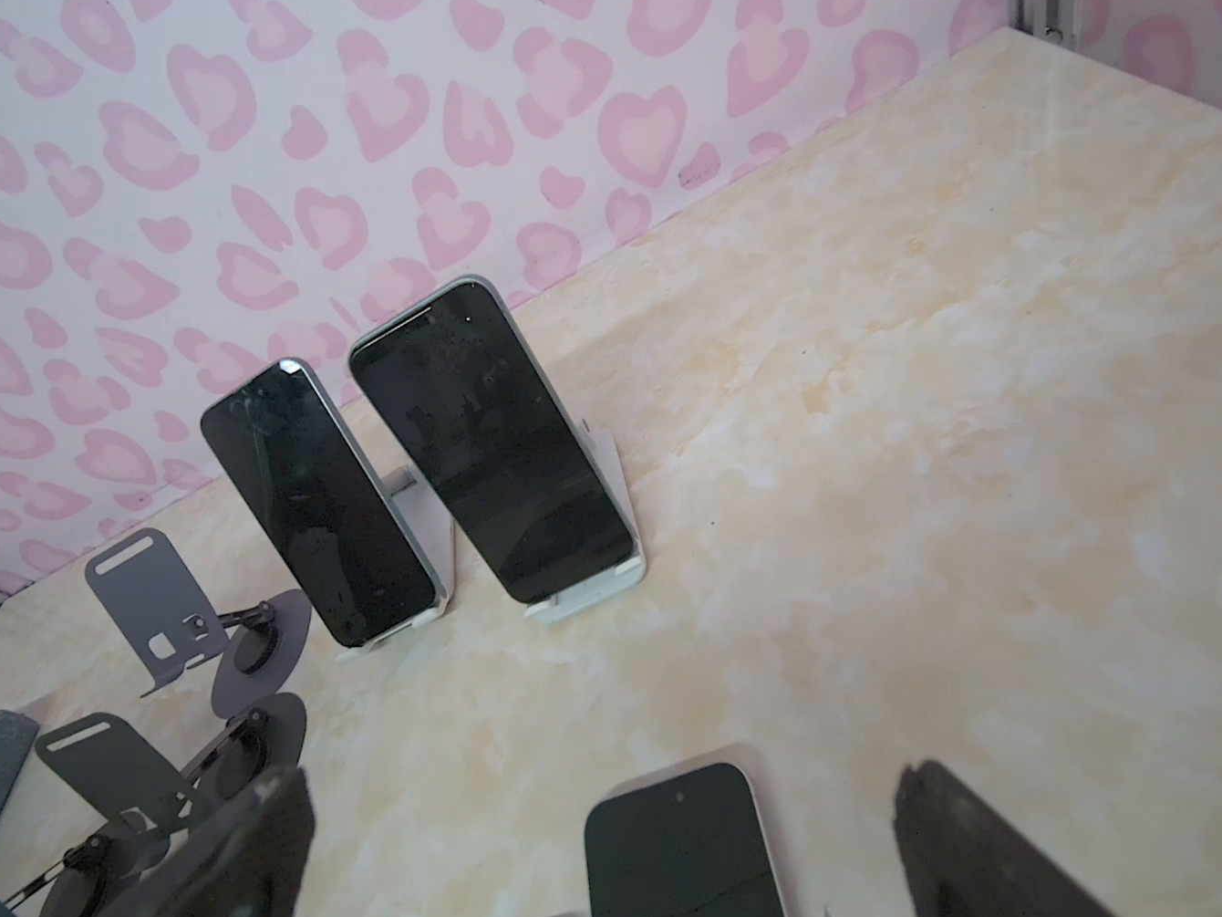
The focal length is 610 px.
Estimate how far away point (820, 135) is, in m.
0.477
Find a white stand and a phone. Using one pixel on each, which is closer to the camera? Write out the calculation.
White stand: pixel (617, 578), depth ≈ 30.6 cm
Phone: pixel (448, 373), depth ≈ 26.1 cm
Depths: 26.1 < 30.6
Answer: phone
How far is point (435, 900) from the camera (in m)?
0.265
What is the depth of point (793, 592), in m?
0.271
